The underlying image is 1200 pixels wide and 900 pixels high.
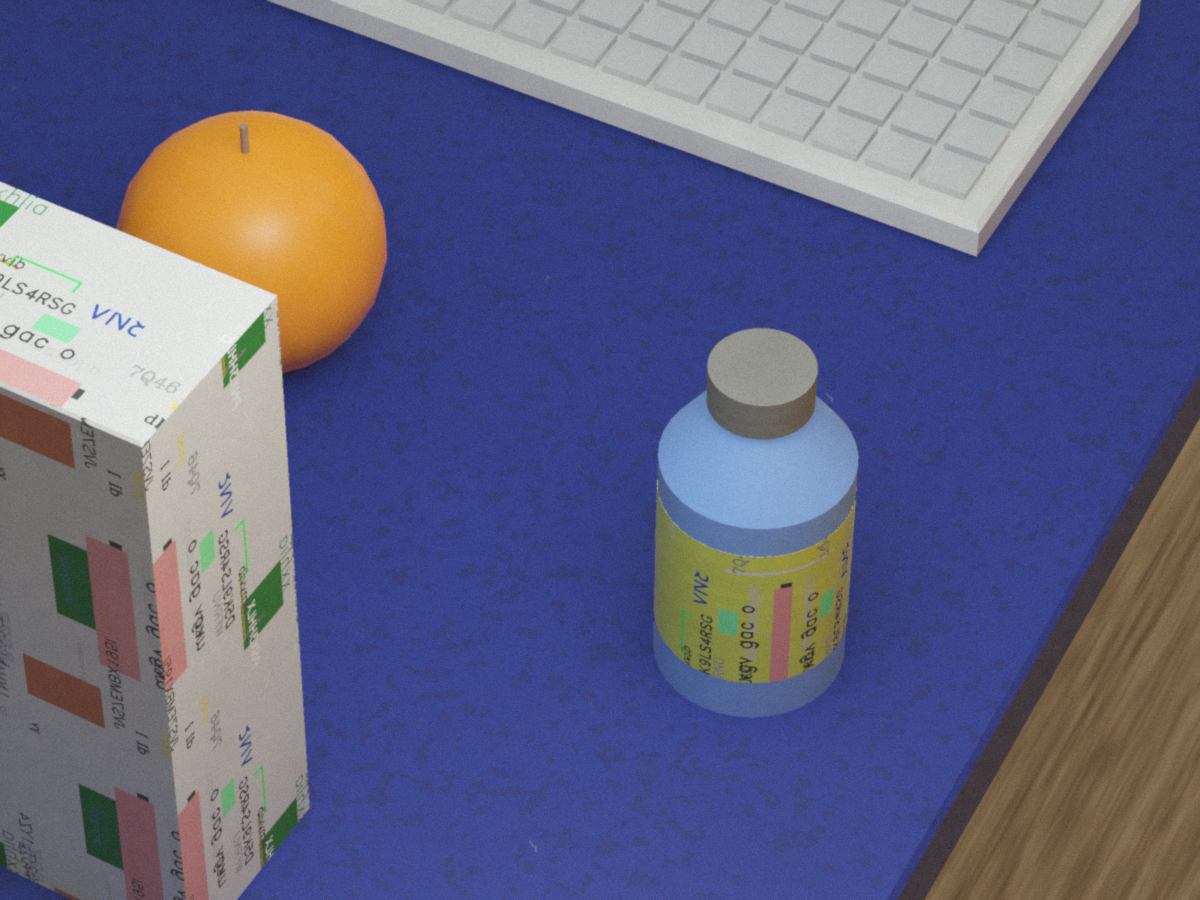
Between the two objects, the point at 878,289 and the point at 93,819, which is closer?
the point at 93,819

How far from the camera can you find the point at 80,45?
143.5 centimetres

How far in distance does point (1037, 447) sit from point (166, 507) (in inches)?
13.81

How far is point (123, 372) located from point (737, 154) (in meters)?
0.386

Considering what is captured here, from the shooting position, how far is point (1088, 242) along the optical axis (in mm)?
1372

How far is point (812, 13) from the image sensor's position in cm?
142.4

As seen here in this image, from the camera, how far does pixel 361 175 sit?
130.3 cm

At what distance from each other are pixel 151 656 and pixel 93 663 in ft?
0.076

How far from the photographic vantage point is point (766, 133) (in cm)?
138.6

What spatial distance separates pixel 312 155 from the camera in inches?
50.80

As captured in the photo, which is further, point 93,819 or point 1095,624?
point 1095,624

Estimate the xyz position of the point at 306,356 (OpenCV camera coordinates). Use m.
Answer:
(-0.089, -0.028, 1.299)

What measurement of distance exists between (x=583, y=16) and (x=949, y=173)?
0.458ft

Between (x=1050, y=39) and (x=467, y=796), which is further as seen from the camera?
(x=1050, y=39)

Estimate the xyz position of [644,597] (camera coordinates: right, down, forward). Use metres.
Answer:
(0.013, 0.043, 1.264)

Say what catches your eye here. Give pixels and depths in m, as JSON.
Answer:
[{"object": "bottle", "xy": [754, 532], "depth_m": 1.177}]

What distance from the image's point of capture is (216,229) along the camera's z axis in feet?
4.177

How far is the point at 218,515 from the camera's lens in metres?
1.081
